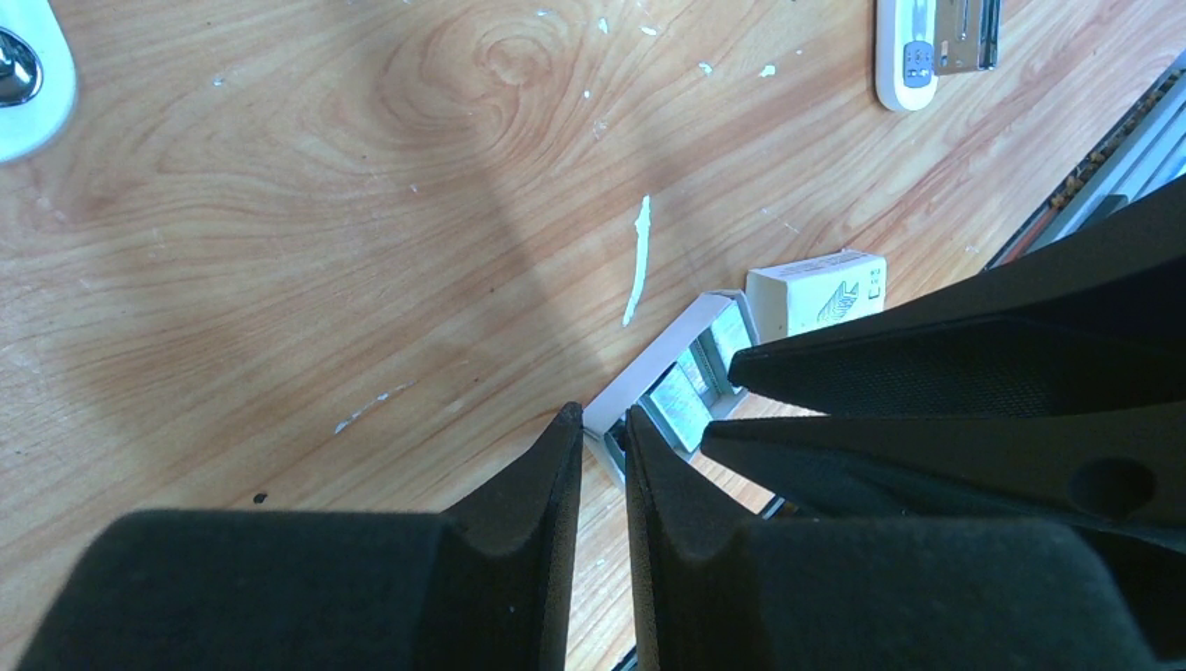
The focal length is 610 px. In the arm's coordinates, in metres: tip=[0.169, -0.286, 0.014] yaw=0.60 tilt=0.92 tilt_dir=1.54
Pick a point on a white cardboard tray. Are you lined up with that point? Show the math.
White cardboard tray: at (655, 366)
Spot straight below the gripper: (590, 412)
Error right in the image ≈ 0.018 m
Error up in the image ≈ 0.010 m
Image right, in the arm's axes = (cos(yaw), sin(yaw)) = (cos(0.60), sin(0.60)) = (0.825, 0.565)
Image up, in the arm's axes = (-sin(yaw), cos(yaw)) = (-0.565, 0.825)
Move = error right × image right + error up × image up = 0.018 × (0.825, 0.565) + 0.010 × (-0.565, 0.825) = (0.009, 0.018) m
Target = tip + move = (0.169, -0.286) + (0.009, 0.018) = (0.178, -0.268) m
Length of the move = √(0.009² + 0.018²) = 0.02012 m
Lined up (within 0.02 m)? 0.02012 ≥ 0.02, so no
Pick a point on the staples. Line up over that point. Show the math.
Staples: at (683, 399)
Spot straight below the gripper: (590, 412)
Error right in the image ≈ 0.025 m
Error up in the image ≈ 0.001 m
Image right, in the arm's axes = (cos(yaw), sin(yaw)) = (cos(0.60), sin(0.60)) = (0.825, 0.565)
Image up, in the arm's axes = (-sin(yaw), cos(yaw)) = (-0.565, 0.825)
Move = error right × image right + error up × image up = 0.025 × (0.825, 0.565) + 0.001 × (-0.565, 0.825) = (0.020, 0.015) m
Target = tip + move = (0.169, -0.286) + (0.020, 0.015) = (0.189, -0.271) m
Length of the move = √(0.020² + 0.015²) = 0.025 m
Lined up before the move (within 0.02 m)? 0.025 ≥ 0.02, so no
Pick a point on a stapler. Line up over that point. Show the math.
Stapler: at (934, 42)
Spot straight below the gripper: (590, 412)
Error right in the image ≈ 0.124 m
Error up in the image ≈ 0.108 m
Image right, in the arm's axes = (cos(yaw), sin(yaw)) = (cos(0.60), sin(0.60)) = (0.825, 0.565)
Image up, in the arm's axes = (-sin(yaw), cos(yaw)) = (-0.565, 0.825)
Move = error right × image right + error up × image up = 0.124 × (0.825, 0.565) + 0.108 × (-0.565, 0.825) = (0.041, 0.159) m
Target = tip + move = (0.169, -0.286) + (0.041, 0.159) = (0.210, -0.127) m
Length of the move = √(0.041² + 0.159²) = 0.164 m
Lined up before the move (within 0.02 m)? 0.164 ≥ 0.02, so no
